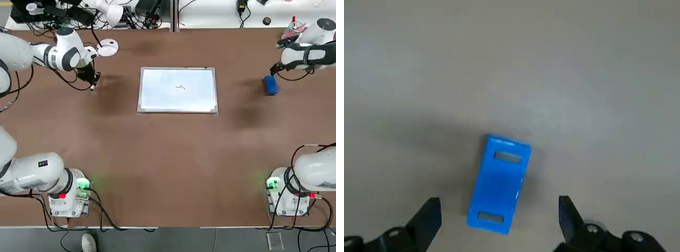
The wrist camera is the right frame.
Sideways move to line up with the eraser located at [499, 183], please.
6 millimetres to the left
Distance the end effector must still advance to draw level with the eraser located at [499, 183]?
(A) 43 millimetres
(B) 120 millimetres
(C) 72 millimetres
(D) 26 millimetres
C
